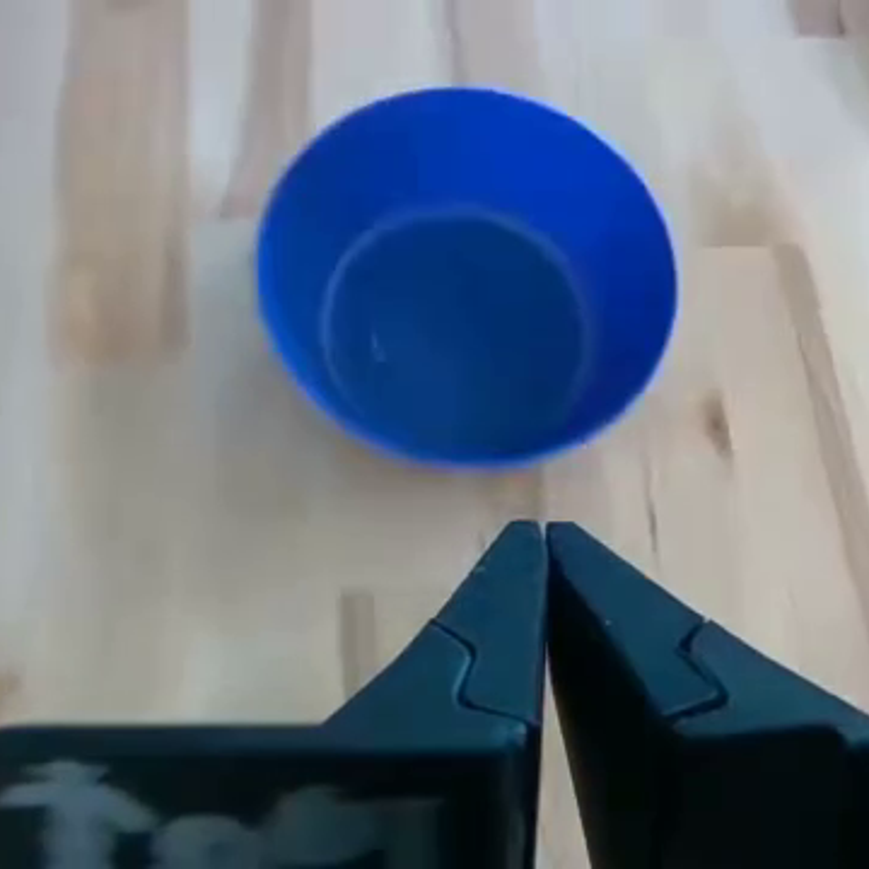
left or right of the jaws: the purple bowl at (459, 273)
left
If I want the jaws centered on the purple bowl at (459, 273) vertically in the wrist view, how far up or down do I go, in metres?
up 0.012
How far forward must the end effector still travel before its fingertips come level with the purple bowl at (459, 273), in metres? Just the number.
0.172
